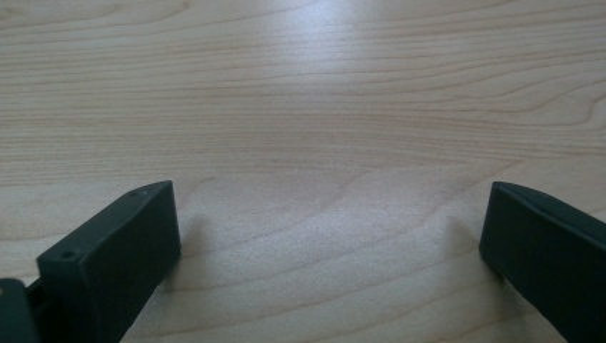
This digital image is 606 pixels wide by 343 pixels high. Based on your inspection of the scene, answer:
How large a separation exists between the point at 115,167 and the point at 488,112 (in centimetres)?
14.1

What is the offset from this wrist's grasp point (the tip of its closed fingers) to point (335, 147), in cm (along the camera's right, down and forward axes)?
(0.3, -1.5, 0.1)

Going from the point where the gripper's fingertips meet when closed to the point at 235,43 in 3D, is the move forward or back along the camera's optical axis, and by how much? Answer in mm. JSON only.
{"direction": "forward", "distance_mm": 26}

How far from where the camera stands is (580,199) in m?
0.104

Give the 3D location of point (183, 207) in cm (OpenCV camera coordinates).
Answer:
(-3.9, 1.2, 10.3)

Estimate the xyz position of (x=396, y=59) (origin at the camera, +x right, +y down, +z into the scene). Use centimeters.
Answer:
(4.1, -4.8, 13.4)

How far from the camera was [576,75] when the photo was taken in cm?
13.0

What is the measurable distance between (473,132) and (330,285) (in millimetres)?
78

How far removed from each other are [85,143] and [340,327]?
0.360 ft

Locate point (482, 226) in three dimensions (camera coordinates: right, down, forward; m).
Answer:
(0.058, 0.018, 0.100)

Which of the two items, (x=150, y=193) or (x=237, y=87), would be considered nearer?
(x=150, y=193)

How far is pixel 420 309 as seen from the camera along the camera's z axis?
89 millimetres

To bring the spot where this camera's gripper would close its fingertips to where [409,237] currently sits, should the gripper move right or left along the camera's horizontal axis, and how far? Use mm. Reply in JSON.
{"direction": "right", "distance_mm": 25}

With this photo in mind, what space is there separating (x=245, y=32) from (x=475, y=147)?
10.9 cm

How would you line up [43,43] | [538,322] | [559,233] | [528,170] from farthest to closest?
[43,43]
[528,170]
[538,322]
[559,233]

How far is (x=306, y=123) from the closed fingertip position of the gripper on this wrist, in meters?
0.026

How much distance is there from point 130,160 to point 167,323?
0.189 ft

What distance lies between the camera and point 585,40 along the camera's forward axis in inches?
5.48

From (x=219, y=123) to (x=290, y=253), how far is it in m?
0.056

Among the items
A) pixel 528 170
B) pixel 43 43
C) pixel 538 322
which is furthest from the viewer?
pixel 43 43

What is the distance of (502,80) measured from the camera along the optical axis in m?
0.128

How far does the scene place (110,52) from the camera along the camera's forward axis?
13.6cm

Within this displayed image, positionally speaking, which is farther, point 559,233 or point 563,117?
point 563,117

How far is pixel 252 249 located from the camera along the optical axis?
9.7 cm

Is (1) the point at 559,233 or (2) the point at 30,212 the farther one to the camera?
(2) the point at 30,212

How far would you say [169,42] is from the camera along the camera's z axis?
139 millimetres

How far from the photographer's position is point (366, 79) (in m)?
0.129
